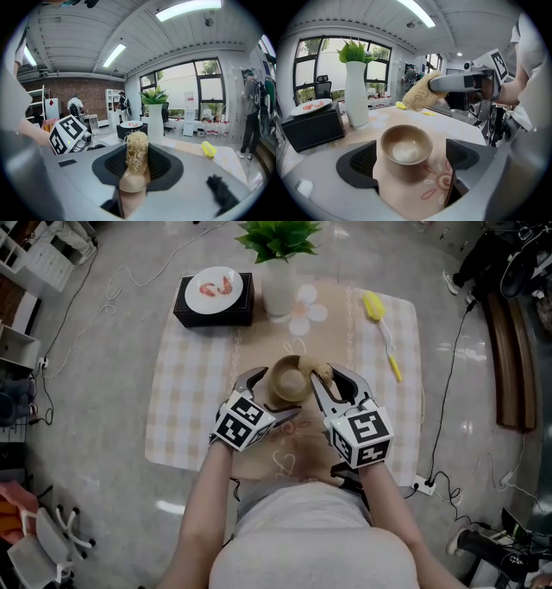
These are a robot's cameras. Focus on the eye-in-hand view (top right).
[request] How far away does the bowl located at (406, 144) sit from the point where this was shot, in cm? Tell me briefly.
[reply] About 16.9 cm from the camera.
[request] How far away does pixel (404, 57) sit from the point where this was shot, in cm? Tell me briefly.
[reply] About 253.9 cm from the camera.
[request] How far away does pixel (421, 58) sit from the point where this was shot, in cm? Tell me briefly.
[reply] About 333.5 cm from the camera.
